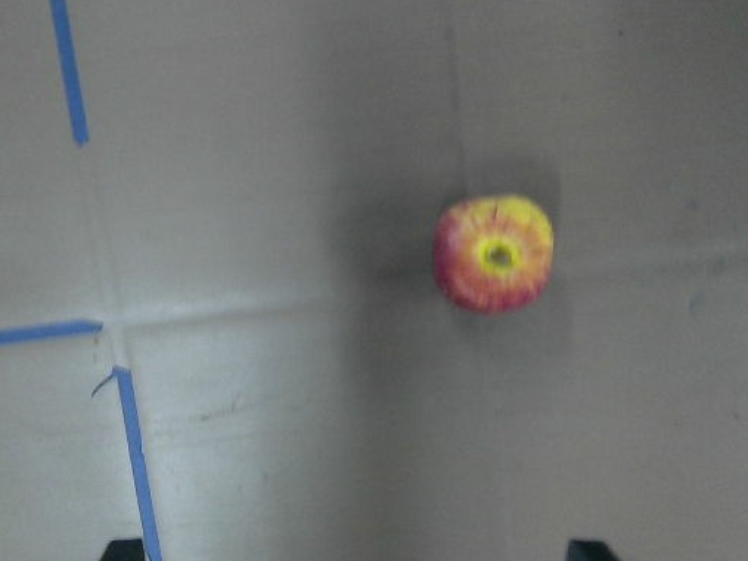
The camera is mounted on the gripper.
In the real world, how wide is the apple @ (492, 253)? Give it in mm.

62

